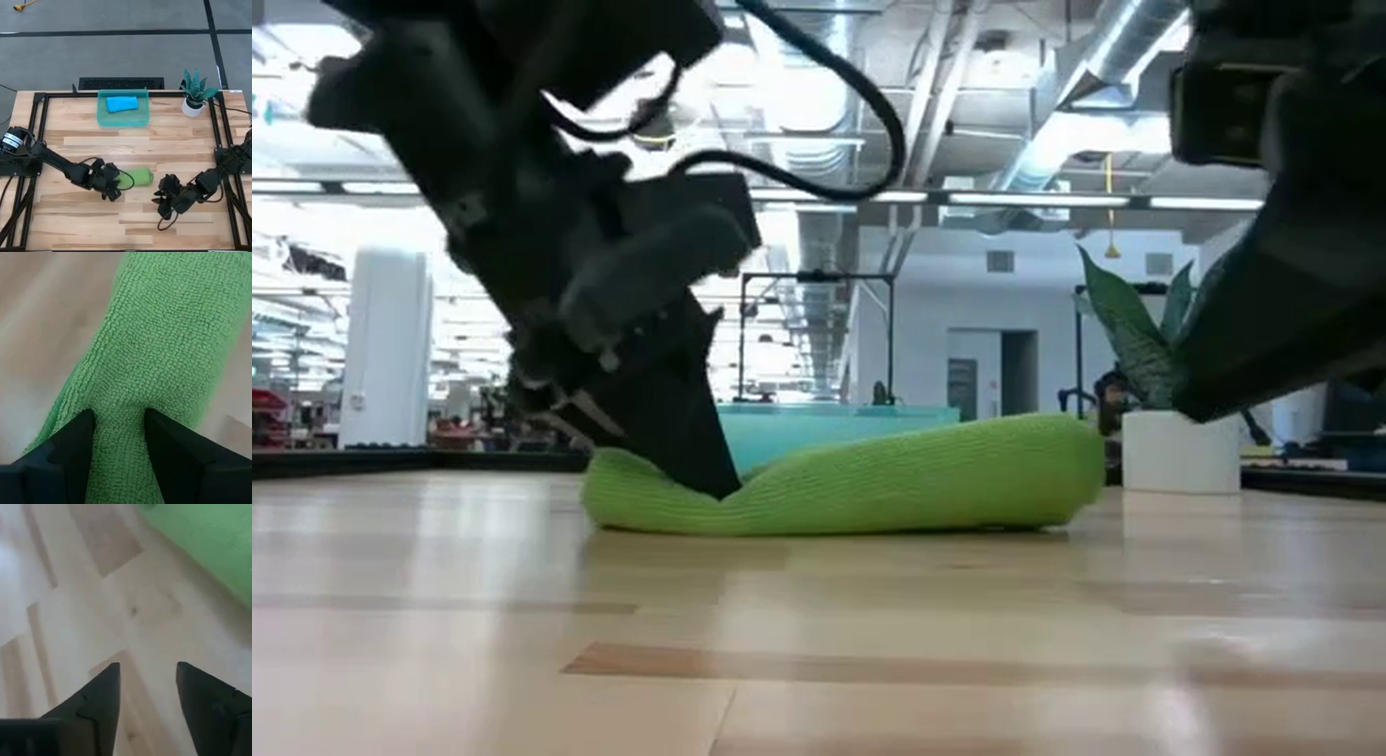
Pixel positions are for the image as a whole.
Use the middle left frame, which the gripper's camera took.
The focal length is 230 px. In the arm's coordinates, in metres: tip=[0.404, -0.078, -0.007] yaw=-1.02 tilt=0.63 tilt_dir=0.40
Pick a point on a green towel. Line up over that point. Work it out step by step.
Green towel: pixel (177, 343)
Spot straight below the gripper: (115, 419)
Gap right in the image ~ 0.031 m
Gap up in the image ~ 0.036 m
Image right, in the arm's axes = (cos(yaw), sin(yaw)) = (cos(-1.02), sin(-1.02)) = (0.523, -0.852)
Image up, in the arm's axes = (-sin(yaw), cos(yaw)) = (0.852, 0.523)
Move = gap right * image right + gap up * image up = 0.031 * (0.523, -0.852) + 0.036 * (0.852, 0.523) = (0.047, -0.008) m
Target = tip + move = (0.404, -0.078) + (0.047, -0.008) = (0.451, -0.086) m
Distance to move = sqrt(0.047**2 + (-0.008)**2) = 0.048 m
Lined up already (within 0.02 m)? 0.048 >= 0.02, so no
